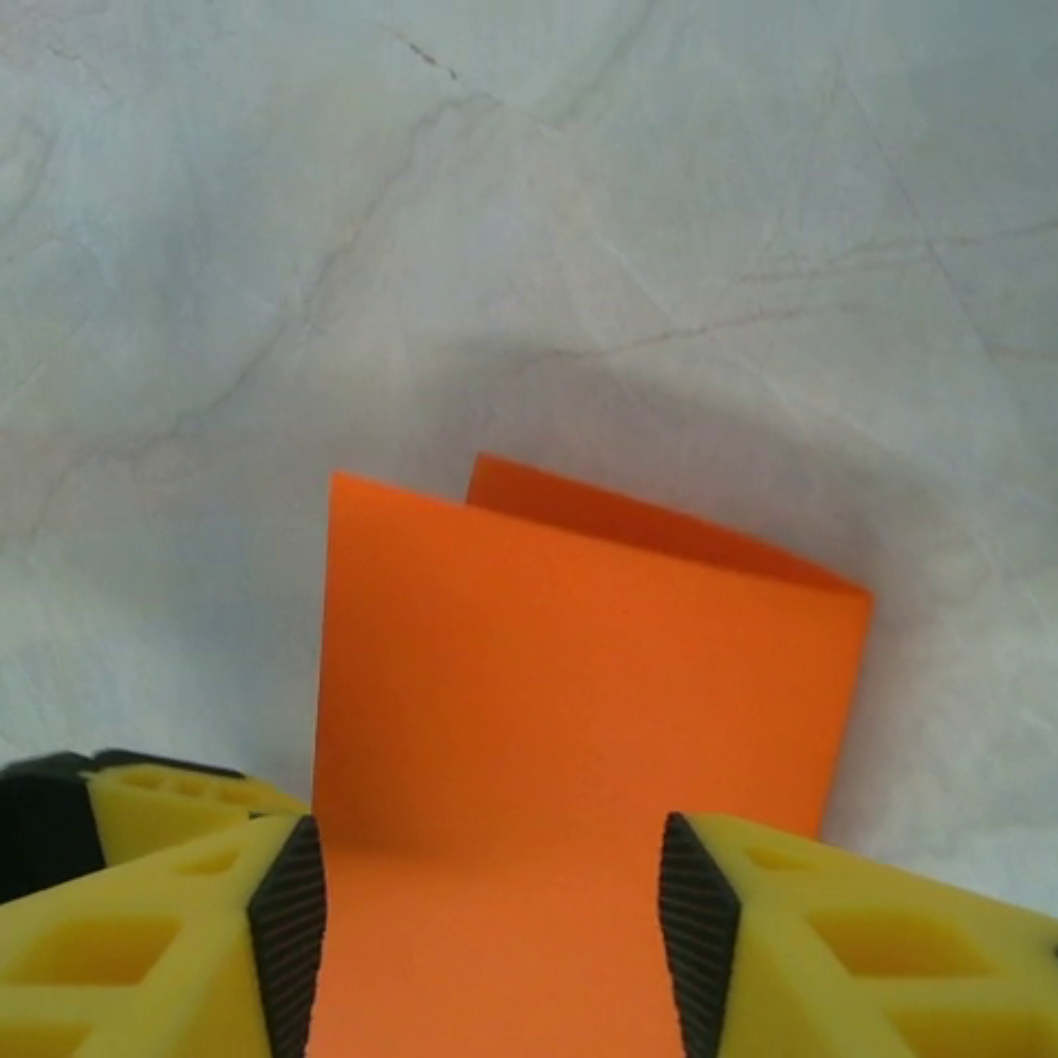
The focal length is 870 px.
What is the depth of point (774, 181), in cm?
13.9
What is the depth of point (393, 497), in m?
0.153
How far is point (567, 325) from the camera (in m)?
0.169
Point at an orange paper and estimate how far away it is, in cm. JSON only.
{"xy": [563, 662], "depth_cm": 14.8}
